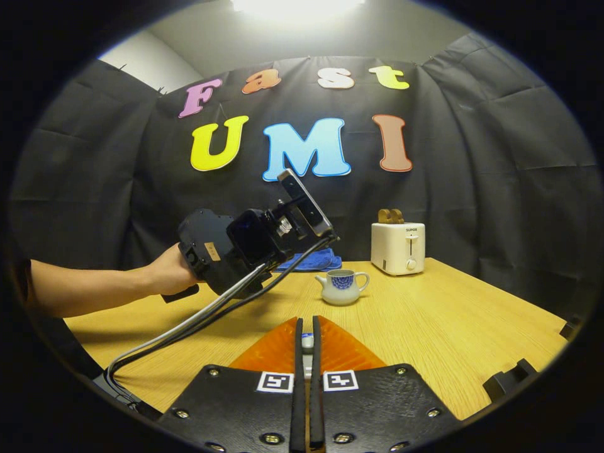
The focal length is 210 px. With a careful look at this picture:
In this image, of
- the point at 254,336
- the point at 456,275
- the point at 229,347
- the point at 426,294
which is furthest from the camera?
the point at 456,275

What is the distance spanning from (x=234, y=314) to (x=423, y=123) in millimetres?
1089

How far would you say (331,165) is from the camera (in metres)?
0.753

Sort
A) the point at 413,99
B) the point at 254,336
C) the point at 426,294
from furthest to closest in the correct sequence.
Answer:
the point at 413,99 > the point at 426,294 > the point at 254,336

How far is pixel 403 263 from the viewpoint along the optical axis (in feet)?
1.634

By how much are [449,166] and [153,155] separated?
56.20 inches

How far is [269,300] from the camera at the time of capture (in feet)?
1.350

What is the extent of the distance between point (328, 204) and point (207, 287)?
535 millimetres

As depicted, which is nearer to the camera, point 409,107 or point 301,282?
point 301,282

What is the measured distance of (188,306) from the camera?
1.172 ft

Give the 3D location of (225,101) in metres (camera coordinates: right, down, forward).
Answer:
(-0.417, -0.772, 0.831)

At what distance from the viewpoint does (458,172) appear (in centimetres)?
62.1

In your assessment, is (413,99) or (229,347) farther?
(413,99)

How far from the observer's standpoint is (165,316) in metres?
0.291

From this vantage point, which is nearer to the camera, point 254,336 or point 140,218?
point 254,336

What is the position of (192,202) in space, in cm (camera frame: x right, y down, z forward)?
(-50.6, -12.6, 82.2)

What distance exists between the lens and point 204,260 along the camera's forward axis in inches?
7.84

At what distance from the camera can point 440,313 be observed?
261 mm

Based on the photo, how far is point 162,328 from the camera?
246 millimetres

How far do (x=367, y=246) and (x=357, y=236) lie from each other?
5.7 centimetres

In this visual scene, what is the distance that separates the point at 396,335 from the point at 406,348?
41 mm

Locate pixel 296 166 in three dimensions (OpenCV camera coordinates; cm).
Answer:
(-2.4, -27.2, 76.9)

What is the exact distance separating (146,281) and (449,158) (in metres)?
1.031
